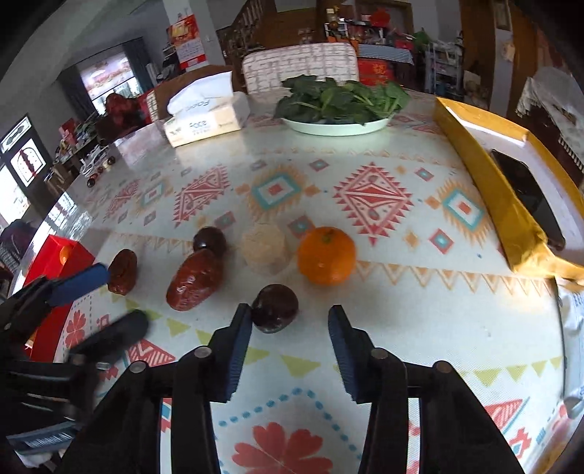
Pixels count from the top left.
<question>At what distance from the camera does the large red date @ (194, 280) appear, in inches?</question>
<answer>The depth is 5.2 in.</answer>
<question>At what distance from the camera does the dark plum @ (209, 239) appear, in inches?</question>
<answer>The depth is 6.1 in.</answer>
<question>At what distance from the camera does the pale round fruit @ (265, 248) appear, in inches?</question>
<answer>The depth is 5.5 in.</answer>
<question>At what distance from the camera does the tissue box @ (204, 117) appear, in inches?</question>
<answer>The depth is 11.7 in.</answer>
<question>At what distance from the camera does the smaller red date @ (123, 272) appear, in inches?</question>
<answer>The depth is 6.2 in.</answer>
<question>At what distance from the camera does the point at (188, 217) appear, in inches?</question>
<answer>The depth is 8.4 in.</answer>
